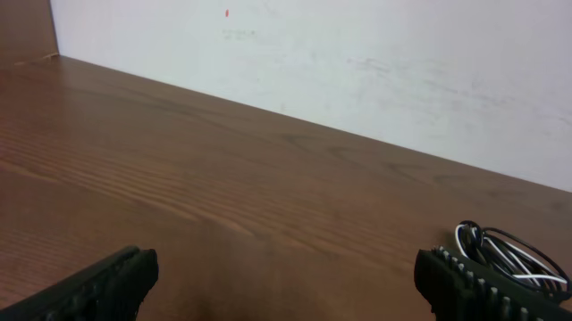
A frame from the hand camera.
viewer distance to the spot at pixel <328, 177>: 45.5cm
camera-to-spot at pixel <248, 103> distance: 61.7cm
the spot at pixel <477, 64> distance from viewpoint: 52.7cm
